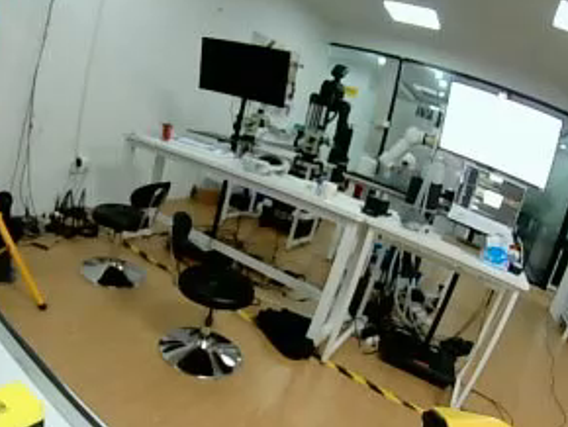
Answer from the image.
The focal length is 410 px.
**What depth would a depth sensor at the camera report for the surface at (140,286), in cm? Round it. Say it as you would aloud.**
two hundred sixteen centimetres

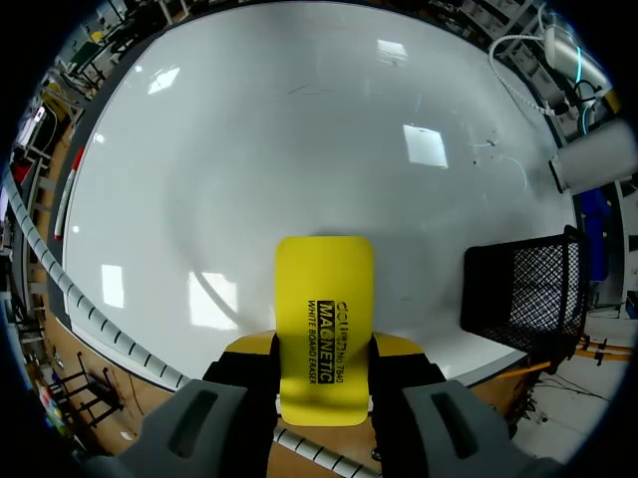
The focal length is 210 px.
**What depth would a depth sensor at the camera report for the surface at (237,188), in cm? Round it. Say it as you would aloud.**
fourteen centimetres

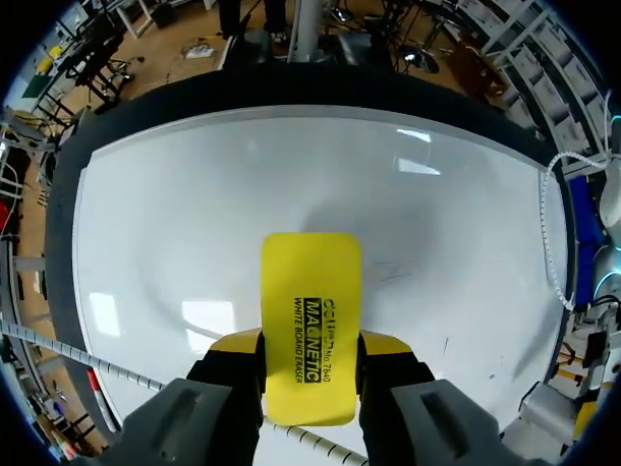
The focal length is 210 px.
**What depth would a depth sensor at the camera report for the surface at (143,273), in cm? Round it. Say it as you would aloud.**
sixteen centimetres

